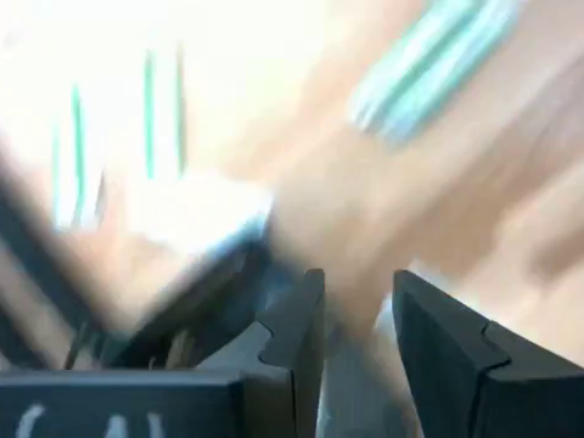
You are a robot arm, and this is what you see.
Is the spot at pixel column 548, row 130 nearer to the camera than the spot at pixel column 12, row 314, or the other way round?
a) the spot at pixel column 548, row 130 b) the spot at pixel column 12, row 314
a
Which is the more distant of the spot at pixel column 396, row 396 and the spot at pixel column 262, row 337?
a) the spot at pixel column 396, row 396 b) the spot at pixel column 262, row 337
a
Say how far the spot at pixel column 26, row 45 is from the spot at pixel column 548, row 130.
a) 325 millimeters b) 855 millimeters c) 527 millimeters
a
